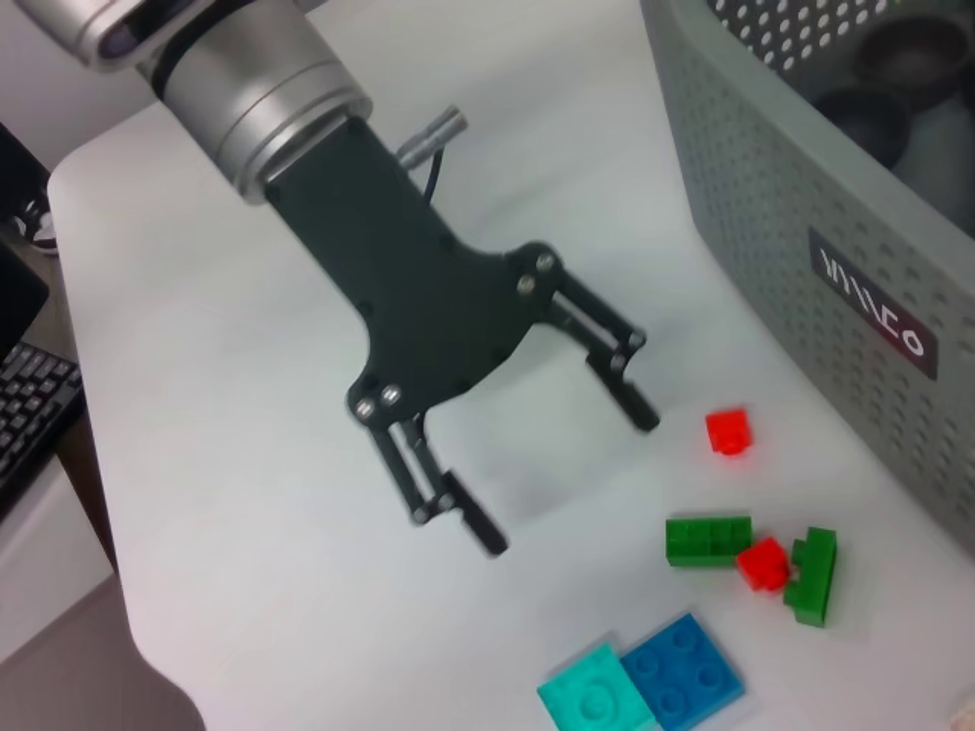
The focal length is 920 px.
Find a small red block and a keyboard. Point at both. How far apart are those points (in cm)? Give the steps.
Small red block: at (728, 431), depth: about 36.0 cm
Keyboard: at (31, 410), depth: about 78.1 cm
Gap across the image: about 48.0 cm
Depth gap = 78.1 - 36.0 = 42.1 cm
Distance = sqrt(gap across the image^2 + depth gap^2) = sqrt(48.0^2 + 42.1^2) = 63.8 cm
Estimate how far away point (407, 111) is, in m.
0.553
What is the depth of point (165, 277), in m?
0.542
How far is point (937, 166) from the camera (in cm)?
40.8
